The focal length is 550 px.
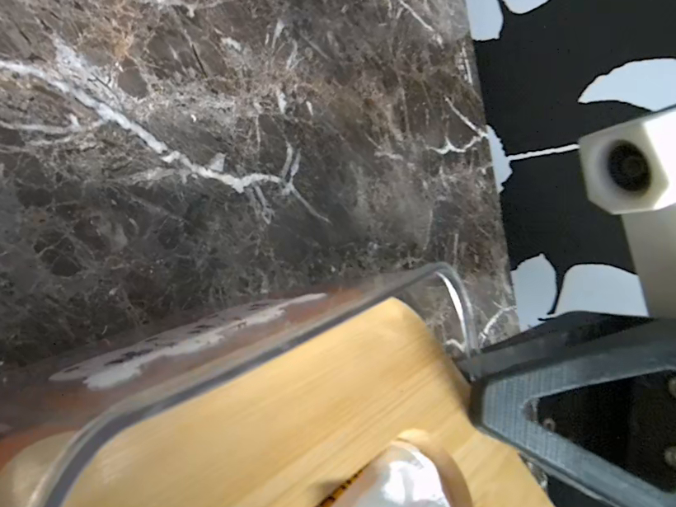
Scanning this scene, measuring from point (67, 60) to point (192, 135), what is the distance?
7.1 cm

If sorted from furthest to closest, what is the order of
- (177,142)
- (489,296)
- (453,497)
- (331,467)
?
(489,296) > (177,142) > (453,497) > (331,467)

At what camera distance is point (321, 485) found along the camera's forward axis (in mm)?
144

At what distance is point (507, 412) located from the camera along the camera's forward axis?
8.19 inches

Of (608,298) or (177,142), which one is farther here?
(608,298)

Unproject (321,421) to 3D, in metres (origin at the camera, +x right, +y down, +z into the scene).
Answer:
(-0.006, 0.042, 0.151)

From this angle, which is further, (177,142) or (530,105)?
(530,105)

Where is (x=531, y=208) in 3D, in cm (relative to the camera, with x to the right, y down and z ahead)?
(21.6, -5.2, 73.7)

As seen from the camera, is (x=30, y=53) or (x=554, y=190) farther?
(x=554, y=190)

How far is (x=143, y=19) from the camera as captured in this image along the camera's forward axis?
0.787ft

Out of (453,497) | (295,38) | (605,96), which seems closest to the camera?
(453,497)

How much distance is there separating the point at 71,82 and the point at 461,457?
0.189 m

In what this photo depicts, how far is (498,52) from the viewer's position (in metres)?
0.748

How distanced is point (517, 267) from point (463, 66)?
243 millimetres

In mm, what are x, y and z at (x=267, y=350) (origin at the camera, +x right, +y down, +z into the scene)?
(-19, 24, 146)

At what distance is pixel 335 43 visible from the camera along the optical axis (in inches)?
15.71

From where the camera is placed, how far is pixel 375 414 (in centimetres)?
17.0

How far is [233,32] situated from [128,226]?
135mm

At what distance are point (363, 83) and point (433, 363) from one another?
0.882ft

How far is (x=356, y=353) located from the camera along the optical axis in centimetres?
17.3

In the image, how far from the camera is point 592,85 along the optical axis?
70.2 centimetres

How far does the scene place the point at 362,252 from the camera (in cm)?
38.7

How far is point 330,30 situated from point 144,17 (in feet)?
0.581
